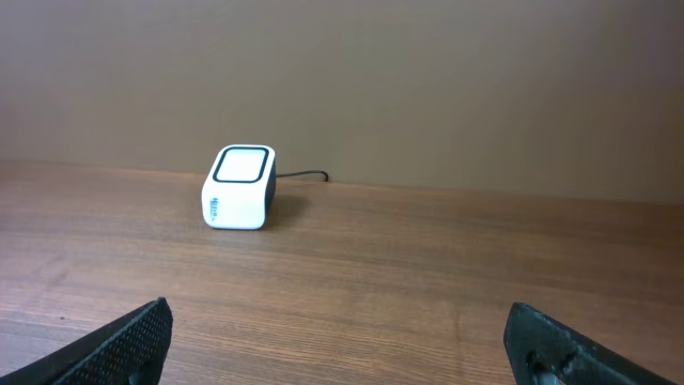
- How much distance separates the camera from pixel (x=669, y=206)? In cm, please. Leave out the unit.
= 58.7
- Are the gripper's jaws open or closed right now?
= The gripper is open, with its two fingers spread wide apart.
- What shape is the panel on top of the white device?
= A square with rounded corners
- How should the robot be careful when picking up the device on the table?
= Grip its sides gently and avoid tugging the cable.
